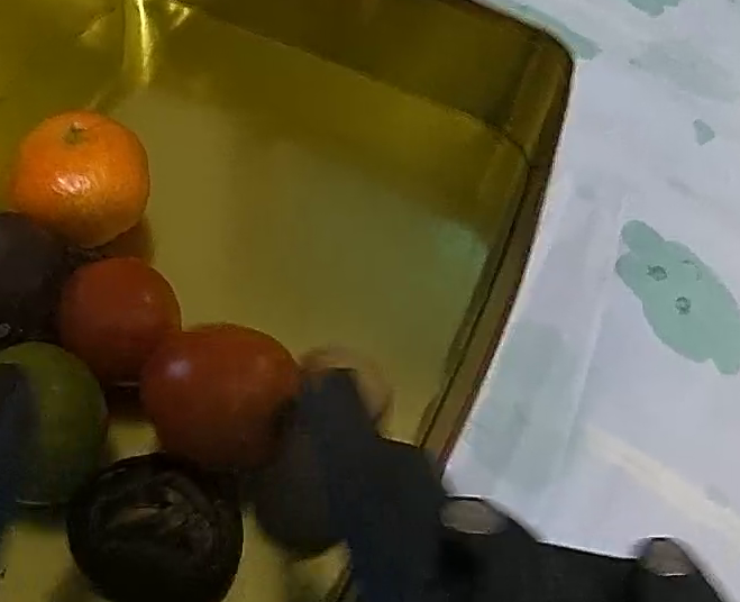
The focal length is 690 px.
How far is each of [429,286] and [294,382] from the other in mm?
68

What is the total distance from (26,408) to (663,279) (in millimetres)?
203

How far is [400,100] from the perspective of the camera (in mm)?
244

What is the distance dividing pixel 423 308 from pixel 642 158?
124 mm

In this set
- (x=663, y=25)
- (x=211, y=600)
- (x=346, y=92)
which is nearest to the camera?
(x=211, y=600)

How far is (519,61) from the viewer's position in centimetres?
21.6

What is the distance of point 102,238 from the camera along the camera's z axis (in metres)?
0.173

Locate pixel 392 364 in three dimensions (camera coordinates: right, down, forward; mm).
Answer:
(6, 17, 190)

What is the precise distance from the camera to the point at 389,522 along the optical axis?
0.085m

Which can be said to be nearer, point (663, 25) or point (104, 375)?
point (104, 375)

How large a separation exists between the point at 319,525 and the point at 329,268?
0.077m

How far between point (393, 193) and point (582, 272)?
6.8 centimetres

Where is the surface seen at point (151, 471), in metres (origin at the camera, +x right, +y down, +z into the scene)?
(-0.044, 0.036, 0.136)

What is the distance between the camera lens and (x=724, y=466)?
0.193 m

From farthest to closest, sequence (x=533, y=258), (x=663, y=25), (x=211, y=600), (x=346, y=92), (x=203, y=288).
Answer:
1. (x=663, y=25)
2. (x=346, y=92)
3. (x=533, y=258)
4. (x=203, y=288)
5. (x=211, y=600)

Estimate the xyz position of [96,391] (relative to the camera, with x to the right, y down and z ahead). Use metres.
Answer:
(-0.057, 0.020, 0.138)

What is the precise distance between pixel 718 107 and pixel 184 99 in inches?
9.69

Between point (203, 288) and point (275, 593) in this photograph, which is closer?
point (275, 593)

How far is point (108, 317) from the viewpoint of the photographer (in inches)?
5.85

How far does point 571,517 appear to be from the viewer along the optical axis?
0.176 meters

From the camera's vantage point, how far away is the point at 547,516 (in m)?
0.174

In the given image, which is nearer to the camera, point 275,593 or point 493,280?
point 275,593

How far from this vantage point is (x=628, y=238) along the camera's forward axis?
23.3 cm
